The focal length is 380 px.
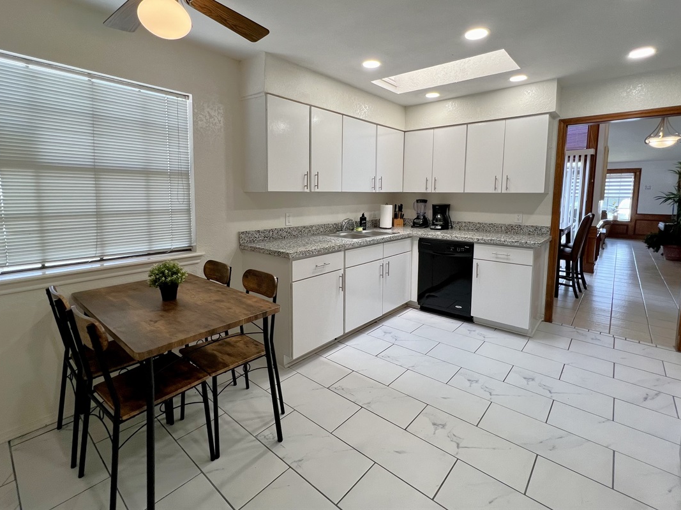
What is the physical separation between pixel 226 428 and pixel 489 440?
58.6 inches

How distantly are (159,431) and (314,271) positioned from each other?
1481 mm

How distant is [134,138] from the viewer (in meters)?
2.50

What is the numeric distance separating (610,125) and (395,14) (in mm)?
6139

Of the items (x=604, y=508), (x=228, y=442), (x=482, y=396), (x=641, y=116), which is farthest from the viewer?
(x=641, y=116)

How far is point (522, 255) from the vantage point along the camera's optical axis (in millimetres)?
3459

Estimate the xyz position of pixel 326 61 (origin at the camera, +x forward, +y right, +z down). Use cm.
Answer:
(298, -11, -153)

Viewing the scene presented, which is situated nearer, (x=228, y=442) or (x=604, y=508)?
(x=604, y=508)

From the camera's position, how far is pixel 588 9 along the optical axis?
2164 mm

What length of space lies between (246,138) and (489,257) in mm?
2463

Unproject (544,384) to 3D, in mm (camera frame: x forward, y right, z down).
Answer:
(2726, 1452, 920)

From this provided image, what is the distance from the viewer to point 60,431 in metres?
2.15

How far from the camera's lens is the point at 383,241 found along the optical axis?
3676 mm

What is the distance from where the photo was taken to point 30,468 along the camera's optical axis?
1.86 metres

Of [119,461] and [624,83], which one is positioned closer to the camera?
[119,461]

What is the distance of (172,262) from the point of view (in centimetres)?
208

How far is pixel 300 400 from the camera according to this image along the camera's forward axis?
247 centimetres

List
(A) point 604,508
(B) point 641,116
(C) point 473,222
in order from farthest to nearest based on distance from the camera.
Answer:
(C) point 473,222 → (B) point 641,116 → (A) point 604,508

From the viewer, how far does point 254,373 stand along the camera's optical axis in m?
2.83

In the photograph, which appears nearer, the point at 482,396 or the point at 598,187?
the point at 482,396

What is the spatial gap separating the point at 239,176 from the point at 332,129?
3.23 feet

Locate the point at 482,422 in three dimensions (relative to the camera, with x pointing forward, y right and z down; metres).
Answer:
(2.27, 0.84, 1.00)

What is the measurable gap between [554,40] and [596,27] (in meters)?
0.24
